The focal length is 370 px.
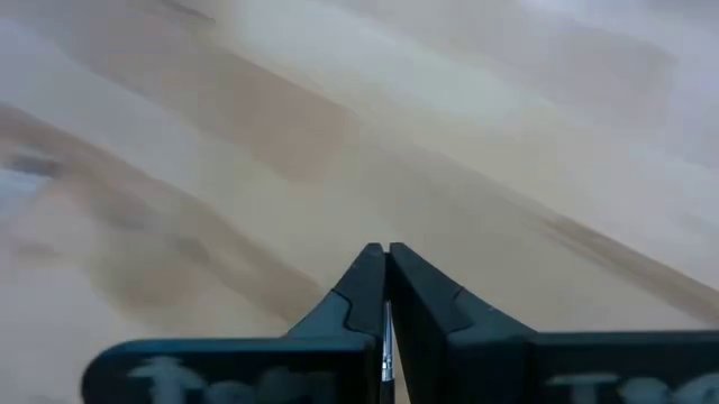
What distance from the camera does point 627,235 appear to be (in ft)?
0.462

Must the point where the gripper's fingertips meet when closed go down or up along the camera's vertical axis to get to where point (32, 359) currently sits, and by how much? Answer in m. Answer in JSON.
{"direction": "down", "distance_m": 0.056}

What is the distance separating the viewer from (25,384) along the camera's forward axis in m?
0.164

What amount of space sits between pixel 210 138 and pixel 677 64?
0.213 meters

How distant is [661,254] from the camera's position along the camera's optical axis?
0.137 meters

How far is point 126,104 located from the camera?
0.639 ft

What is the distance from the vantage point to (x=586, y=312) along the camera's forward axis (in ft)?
0.448

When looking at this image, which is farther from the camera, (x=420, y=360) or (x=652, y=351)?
(x=420, y=360)

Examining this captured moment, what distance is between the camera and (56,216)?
184 mm

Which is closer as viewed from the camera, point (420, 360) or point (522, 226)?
point (420, 360)

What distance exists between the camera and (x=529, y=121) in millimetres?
158

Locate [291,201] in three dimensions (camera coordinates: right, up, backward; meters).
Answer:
(-0.030, -0.001, -0.167)

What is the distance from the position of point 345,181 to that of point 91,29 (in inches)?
7.19

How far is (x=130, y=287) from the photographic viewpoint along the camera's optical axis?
0.551 feet

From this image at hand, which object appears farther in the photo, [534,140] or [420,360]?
[534,140]

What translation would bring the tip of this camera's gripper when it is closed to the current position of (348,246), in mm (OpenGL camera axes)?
(-14, -2, -48)

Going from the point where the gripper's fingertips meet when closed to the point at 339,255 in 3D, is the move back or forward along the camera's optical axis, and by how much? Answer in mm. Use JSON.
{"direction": "forward", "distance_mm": 48}

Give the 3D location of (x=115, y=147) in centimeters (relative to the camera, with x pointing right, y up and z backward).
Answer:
(-12.6, 2.7, -18.9)

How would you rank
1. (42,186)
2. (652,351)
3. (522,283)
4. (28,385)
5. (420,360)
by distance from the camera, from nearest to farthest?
(652,351) → (420,360) → (522,283) → (28,385) → (42,186)

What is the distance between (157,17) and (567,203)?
9.18 inches

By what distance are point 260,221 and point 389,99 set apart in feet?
0.270

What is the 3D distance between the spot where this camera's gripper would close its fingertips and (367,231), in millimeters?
49

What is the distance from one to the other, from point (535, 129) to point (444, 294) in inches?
4.49

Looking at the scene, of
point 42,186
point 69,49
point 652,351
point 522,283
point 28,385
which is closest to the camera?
point 652,351

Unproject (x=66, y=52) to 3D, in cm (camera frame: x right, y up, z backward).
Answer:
(-16.9, 8.5, -21.1)

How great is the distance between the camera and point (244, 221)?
16.8 cm
